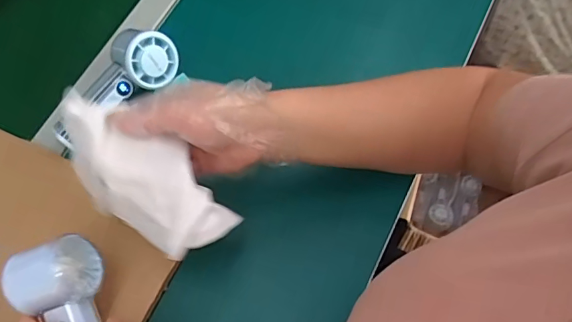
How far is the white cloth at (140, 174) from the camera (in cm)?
35.5
